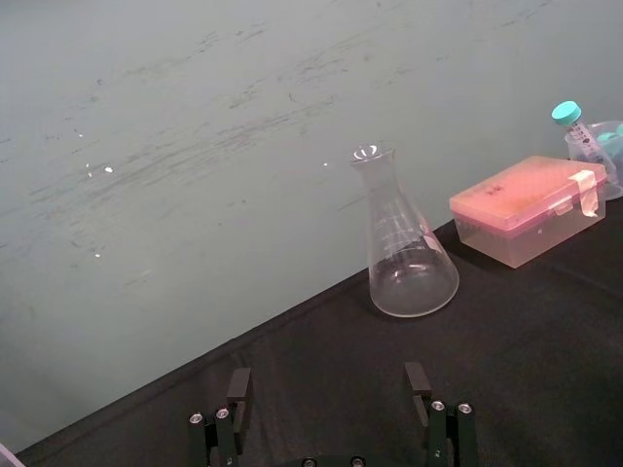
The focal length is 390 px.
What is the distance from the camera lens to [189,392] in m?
0.380

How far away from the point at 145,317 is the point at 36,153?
28.2cm

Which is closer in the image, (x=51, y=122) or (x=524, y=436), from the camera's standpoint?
(x=524, y=436)

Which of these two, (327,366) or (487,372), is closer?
(487,372)

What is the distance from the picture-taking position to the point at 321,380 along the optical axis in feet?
1.035

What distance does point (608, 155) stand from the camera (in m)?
0.343

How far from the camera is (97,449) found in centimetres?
35.6

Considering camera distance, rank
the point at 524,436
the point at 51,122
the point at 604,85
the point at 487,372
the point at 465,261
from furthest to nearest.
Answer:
the point at 604,85, the point at 51,122, the point at 465,261, the point at 487,372, the point at 524,436

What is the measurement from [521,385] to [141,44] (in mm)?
566

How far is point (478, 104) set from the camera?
26.22 inches

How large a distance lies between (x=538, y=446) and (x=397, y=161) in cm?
51.6

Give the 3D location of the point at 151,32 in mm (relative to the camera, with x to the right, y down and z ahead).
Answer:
(-217, -267, 507)

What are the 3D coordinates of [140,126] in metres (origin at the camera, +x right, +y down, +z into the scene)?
(-0.242, -0.148, 0.533)

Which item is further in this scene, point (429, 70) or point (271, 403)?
point (429, 70)

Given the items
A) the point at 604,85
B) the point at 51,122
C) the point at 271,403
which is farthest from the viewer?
the point at 604,85

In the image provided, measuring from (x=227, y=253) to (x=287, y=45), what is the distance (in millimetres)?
327

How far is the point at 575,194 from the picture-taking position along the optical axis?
1.061 ft

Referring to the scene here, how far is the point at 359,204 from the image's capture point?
0.658m

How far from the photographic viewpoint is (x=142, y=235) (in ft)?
1.887

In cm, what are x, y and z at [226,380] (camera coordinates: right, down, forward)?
(-8.6, 14.3, 37.4)

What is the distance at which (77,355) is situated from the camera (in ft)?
1.979

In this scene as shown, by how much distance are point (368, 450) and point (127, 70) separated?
0.528 m

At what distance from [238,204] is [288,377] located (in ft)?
1.081
